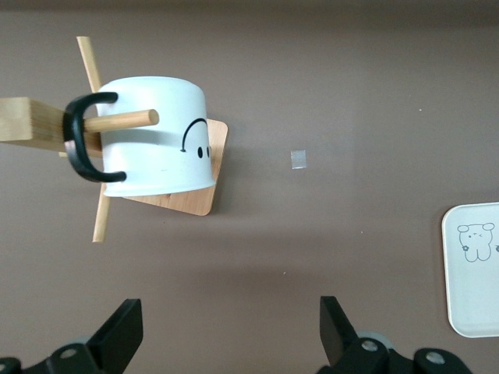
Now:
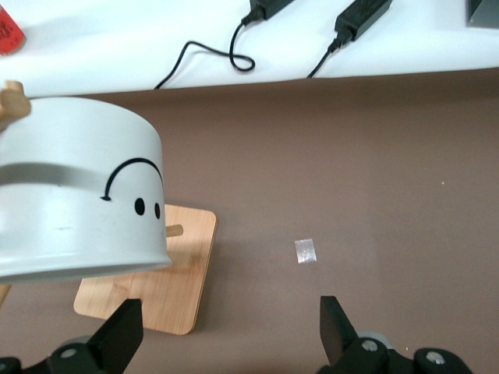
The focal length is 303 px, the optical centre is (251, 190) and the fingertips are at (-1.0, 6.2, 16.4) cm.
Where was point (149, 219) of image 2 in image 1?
[205, 159]
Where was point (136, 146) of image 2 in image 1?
[194, 110]
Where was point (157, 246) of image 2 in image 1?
[209, 175]
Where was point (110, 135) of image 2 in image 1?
[180, 106]
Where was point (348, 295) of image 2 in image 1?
[327, 194]
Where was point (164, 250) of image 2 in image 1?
[212, 175]
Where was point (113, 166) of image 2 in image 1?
[184, 128]
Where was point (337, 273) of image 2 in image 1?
[321, 177]
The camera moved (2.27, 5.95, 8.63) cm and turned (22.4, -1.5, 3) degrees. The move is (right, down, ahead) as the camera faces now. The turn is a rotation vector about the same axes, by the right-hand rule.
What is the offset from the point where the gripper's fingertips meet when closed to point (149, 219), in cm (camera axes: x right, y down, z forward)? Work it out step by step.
Match in image 1: (205, 159)
Lens distortion: small
With the camera's turn undone = (205, 159) rotated by (-22.4, 1.5, -3) degrees = (213, 282)
Disparity in x = 213 − 149 = 64 px
Pixels from centre = 213 − 251 = -38 px
Depth = (focal length × move right − pixels from centre × move ahead) ÷ disparity = (303 × 2.27 − (-38) × 8.63) ÷ 64 = (687.81 − (-327.94)) ÷ 64 = 1015.75 ÷ 64 = 15.9 cm
Right of the camera = (x − centre x) × depth ÷ focal length = (149 − 251) × 15.9 ÷ 303 = -5.4 cm
Down from the camera = (y − centre y) × depth ÷ focal length = (219 − 190) × 15.9 ÷ 303 = 1.5 cm
Offset = (right, down, depth) − fingertips = (-5.4, 1.5, 15.9) − (-1.0, 6.2, 16.4) = (-4.4, -4.7, -0.5) cm
If I closed now, would that point be between the fingertips? no
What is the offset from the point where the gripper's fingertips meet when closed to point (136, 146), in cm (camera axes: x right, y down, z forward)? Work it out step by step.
Match in image 1: (194, 110)
Lens distortion: small
With the camera's turn undone = (194, 110) rotated by (-22.4, 1.5, -3) degrees = (203, 233)
Disparity in y = 233 − 146 = 87 px
Pixels from centre = 233 − 190 = 43 px
Depth = (focal length × move down − pixels from centre × move ahead) ÷ disparity = (303 × 5.95 − 43 × 8.63) ÷ 87 = (1802.85 − 371.09) ÷ 87 = 1431.76 ÷ 87 = 16.5 cm
Right of the camera = (x − centre x) × depth ÷ focal length = (136 − 251) × 16.5 ÷ 303 = -6.3 cm
Down from the camera = (y − centre y) × depth ÷ focal length = (146 − 190) × 16.5 ÷ 303 = -2.4 cm
Offset = (right, down, depth) − fingertips = (-6.3, -2.4, 16.5) − (-1.0, 6.2, 16.4) = (-5.3, -8.6, 0.1) cm
If I closed now, would that point be between the fingertips? no
